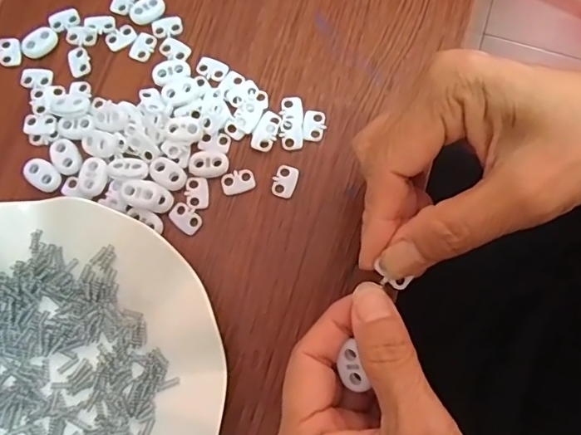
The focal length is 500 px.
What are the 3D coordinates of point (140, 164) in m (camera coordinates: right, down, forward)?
(-0.086, -0.030, 0.287)

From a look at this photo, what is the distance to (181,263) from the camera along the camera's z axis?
255 millimetres

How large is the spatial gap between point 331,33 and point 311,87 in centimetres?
3.9

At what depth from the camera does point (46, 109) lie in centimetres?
29.9

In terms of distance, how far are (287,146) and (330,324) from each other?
0.119 m

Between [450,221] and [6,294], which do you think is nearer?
[450,221]

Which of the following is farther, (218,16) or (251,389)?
(218,16)

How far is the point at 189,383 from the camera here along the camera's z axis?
9.70 inches

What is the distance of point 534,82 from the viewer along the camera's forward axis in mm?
181

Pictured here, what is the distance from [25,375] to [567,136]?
27.3cm

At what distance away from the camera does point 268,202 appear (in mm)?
286

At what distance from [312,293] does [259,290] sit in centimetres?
2.9

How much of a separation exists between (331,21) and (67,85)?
0.167 meters

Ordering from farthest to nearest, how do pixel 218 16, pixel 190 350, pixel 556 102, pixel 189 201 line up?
1. pixel 218 16
2. pixel 189 201
3. pixel 190 350
4. pixel 556 102

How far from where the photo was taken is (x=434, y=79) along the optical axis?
186mm

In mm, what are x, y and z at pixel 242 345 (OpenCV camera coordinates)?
(-26, 69, 268)

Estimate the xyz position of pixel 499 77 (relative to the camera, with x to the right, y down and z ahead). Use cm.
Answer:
(7.5, -5.0, 18.0)

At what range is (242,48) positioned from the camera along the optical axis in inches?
12.26

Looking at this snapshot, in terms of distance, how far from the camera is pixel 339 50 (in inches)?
12.17

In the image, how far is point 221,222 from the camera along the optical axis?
284 millimetres

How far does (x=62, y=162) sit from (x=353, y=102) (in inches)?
6.83

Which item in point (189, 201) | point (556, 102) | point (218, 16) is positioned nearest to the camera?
point (556, 102)

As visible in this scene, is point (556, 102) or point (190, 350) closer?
point (556, 102)
